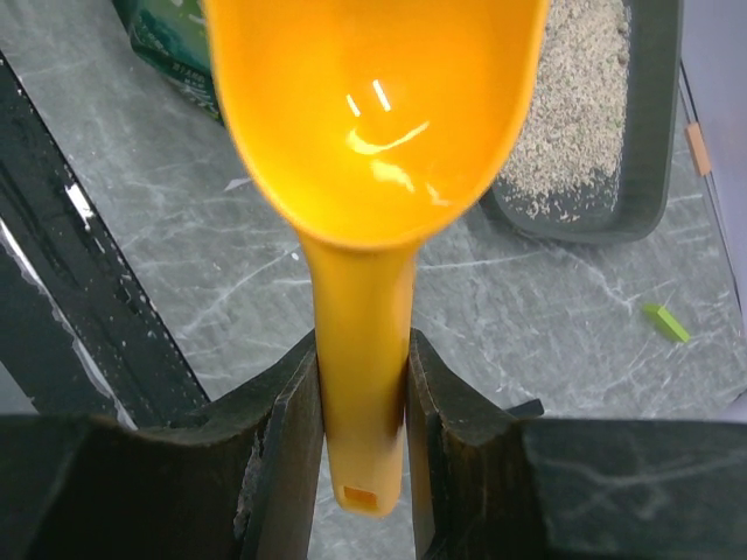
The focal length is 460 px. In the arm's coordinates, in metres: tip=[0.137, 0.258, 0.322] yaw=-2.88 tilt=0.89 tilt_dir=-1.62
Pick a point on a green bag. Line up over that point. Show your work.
Green bag: pixel (165, 28)
Where the gripper would land: (265, 283)
Offset right in the picture ~ -0.073 m
Offset up in the picture ~ 0.165 m
Picture right, in the arm's axes = (cos(yaw), sin(yaw)) = (cos(-2.88), sin(-2.88)) = (-0.966, -0.259)
Picture up, in the arm's axes = (-sin(yaw), cos(yaw)) = (0.259, -0.966)
Move = offset right * picture right + offset up * picture up = -0.073 * (-0.966, -0.259) + 0.165 * (0.259, -0.966) = (0.113, -0.140) m
New position = tip + move = (0.137, 0.258) + (0.113, -0.140) = (0.250, 0.118) m
Distance to move = sqrt(0.113**2 + (-0.140)**2) = 0.180 m
Lined up already (within 0.02 m)? 0.180 >= 0.02, so no
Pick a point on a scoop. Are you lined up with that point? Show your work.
Scoop: pixel (375, 116)
Where the gripper would land: (265, 283)
Offset right in the picture ~ -0.016 m (measured parallel to the ground, though from here the point appears right of the landing spot)
Offset up in the picture ~ 0.052 m
Picture right, in the arm's axes = (cos(yaw), sin(yaw)) = (cos(-2.88), sin(-2.88)) = (-0.966, -0.259)
Picture up, in the arm's axes = (-sin(yaw), cos(yaw)) = (0.259, -0.966)
Move = offset right * picture right + offset up * picture up = -0.016 * (-0.966, -0.259) + 0.052 * (0.259, -0.966) = (0.029, -0.046) m
New position = tip + move = (0.137, 0.258) + (0.029, -0.046) = (0.166, 0.212) m
Distance to move = sqrt(0.029**2 + (-0.046)**2) = 0.054 m
Lined up (within 0.02 m)? 0.054 >= 0.02, so no
